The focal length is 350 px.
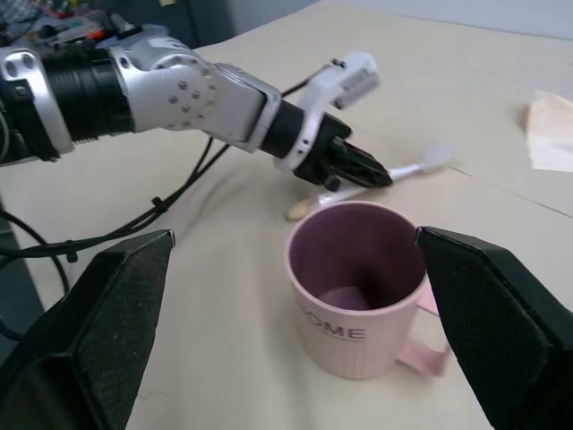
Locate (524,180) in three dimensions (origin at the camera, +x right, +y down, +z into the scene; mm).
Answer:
(252, -35, 363)

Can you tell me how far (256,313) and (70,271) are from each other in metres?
0.206

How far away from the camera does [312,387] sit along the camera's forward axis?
0.823 feet

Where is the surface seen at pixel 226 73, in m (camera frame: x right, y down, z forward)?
(-0.042, -0.108, 0.268)

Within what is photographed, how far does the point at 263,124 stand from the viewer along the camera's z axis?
29.2 cm

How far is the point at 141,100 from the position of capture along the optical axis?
0.781 feet

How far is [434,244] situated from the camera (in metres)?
0.095

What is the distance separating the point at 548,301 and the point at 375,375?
0.209 metres

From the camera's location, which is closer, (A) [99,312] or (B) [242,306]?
(A) [99,312]

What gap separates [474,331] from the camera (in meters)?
0.074

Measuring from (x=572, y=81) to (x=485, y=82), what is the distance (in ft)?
0.343

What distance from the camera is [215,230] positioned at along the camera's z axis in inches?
14.87

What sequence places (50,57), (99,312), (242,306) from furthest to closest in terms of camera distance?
(242,306) > (50,57) > (99,312)

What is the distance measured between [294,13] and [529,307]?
3.367 ft

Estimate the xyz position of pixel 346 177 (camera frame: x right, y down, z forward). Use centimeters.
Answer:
(6.4, -3.7, 35.2)

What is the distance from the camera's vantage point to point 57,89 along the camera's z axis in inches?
8.51

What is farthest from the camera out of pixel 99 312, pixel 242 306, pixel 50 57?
pixel 242 306

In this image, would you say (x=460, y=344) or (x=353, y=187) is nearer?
(x=460, y=344)

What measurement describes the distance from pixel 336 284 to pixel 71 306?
0.792 ft

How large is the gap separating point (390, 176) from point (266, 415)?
0.821 feet

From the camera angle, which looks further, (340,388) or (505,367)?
(340,388)

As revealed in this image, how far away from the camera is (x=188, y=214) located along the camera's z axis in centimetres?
40.3

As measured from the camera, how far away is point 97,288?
65 millimetres
